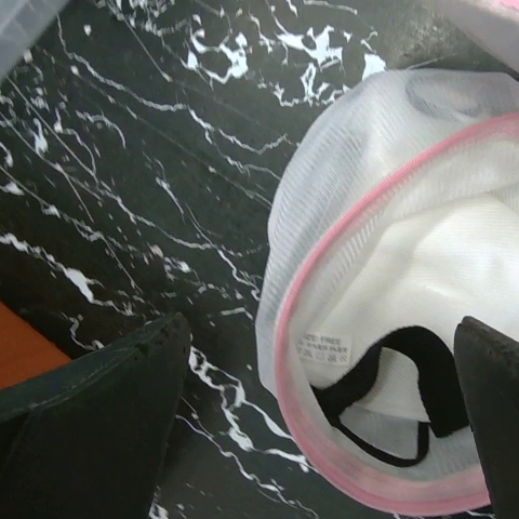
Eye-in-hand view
Question: Left or right: where is the black strap at (411,341) relative to the jaws?
Answer: right

Question: Tell me whether the jaws would still fall short of the black strap at (411,341) once pushed 0.01 meters along their axis.
Answer: yes

